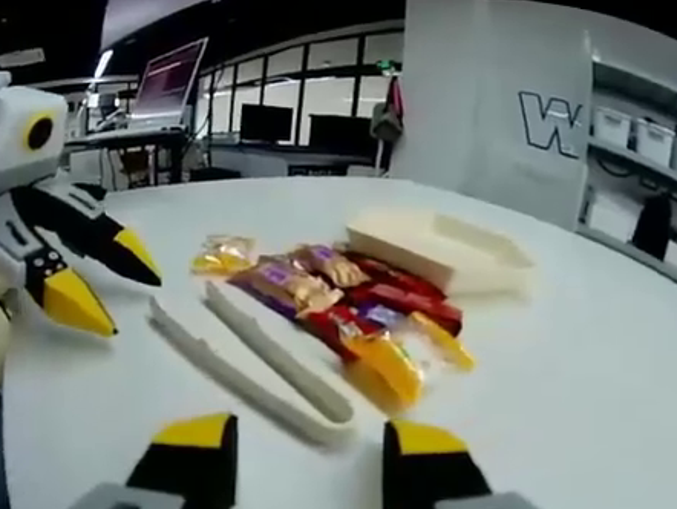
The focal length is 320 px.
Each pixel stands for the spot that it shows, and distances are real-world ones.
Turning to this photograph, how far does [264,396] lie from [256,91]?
5.444m

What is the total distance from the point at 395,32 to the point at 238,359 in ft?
13.353

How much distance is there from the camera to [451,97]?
236.4cm

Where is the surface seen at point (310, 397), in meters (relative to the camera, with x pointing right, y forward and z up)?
(-0.012, 0.139, -0.067)

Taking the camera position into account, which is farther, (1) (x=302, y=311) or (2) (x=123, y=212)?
(2) (x=123, y=212)

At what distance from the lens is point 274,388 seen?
0.143 metres

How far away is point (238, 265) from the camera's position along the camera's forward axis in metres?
0.256

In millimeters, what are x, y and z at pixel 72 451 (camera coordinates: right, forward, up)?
(-106, 78, -79)

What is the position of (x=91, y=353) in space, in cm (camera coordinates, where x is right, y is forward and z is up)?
(-13.8, 13.5, -5.4)

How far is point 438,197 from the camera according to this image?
91.1 centimetres

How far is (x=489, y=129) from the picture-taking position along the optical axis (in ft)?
7.671

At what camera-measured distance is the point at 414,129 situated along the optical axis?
261.1 cm

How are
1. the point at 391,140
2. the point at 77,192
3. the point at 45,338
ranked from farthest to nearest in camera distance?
the point at 391,140
the point at 77,192
the point at 45,338

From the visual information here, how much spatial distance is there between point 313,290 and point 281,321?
3.0 cm

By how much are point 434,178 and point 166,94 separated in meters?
2.319

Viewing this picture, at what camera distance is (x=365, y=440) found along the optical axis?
12.2 centimetres

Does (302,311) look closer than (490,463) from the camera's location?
No

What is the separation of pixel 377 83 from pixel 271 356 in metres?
3.960

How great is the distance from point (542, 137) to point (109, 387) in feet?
9.283

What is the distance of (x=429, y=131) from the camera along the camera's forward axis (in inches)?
99.94

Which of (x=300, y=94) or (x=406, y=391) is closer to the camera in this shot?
(x=406, y=391)

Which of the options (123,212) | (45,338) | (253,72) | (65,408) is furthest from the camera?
(253,72)

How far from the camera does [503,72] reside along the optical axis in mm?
2130
